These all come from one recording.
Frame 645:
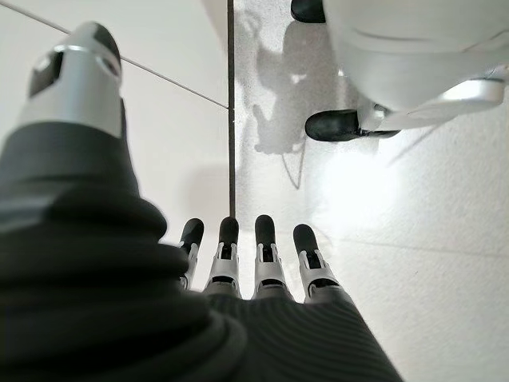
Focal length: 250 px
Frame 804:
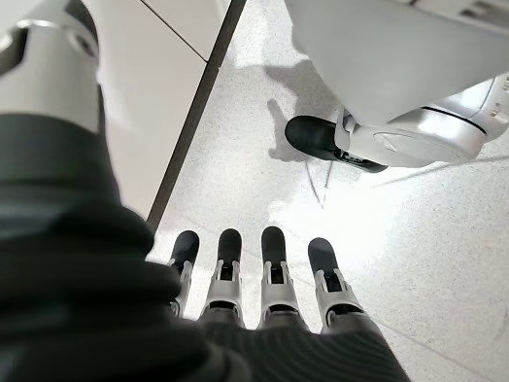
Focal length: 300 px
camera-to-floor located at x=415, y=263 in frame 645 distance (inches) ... 23
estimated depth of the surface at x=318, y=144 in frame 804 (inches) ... 21
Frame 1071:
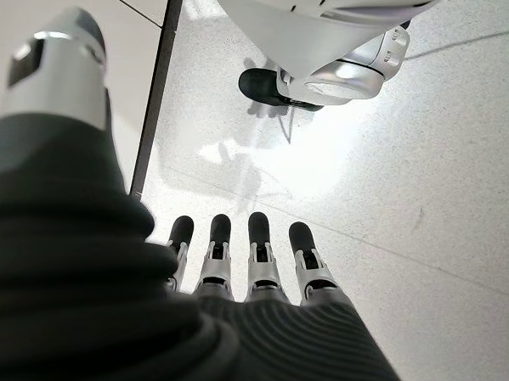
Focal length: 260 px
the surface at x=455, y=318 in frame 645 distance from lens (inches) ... 23
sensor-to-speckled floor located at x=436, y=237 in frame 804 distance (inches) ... 22
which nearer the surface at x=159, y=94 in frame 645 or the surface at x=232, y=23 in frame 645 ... surface at x=159, y=94 in frame 645
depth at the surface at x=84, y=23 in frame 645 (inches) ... 9
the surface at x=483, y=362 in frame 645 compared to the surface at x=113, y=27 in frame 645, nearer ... surface at x=113, y=27 in frame 645
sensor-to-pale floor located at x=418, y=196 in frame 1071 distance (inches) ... 24
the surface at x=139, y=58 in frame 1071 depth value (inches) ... 18
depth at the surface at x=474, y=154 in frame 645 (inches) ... 21
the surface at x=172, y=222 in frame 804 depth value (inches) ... 25
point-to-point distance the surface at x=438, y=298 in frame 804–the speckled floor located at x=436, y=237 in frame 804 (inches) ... 4
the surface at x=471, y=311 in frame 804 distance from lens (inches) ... 22
